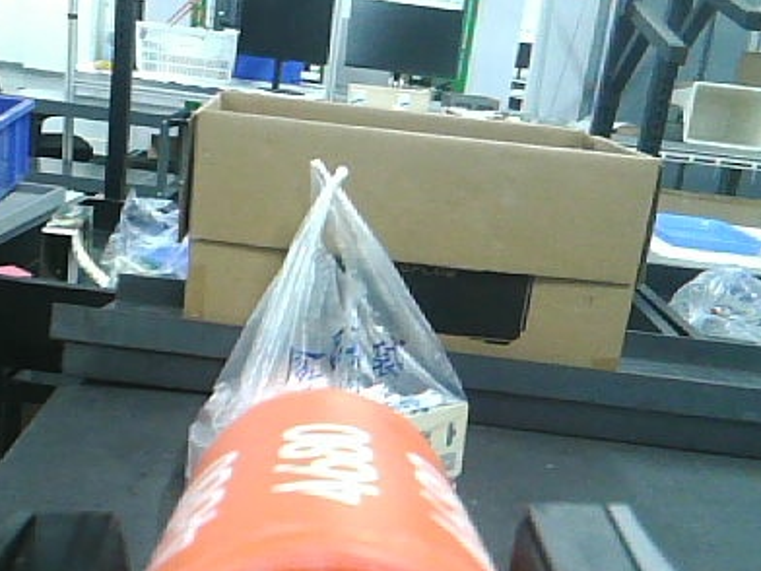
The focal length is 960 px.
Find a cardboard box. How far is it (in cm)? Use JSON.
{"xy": [474, 202], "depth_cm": 94.5}
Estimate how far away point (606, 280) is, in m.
0.976
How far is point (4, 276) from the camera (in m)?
1.346
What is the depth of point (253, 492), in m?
0.114
